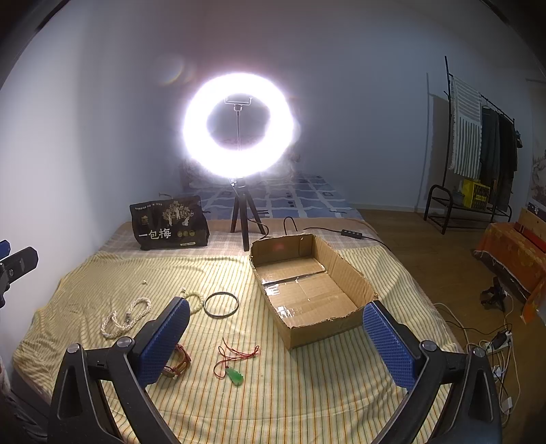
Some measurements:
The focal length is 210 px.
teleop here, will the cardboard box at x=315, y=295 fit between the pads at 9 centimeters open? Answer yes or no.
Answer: No.
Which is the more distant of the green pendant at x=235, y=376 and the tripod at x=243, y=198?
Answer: The tripod.
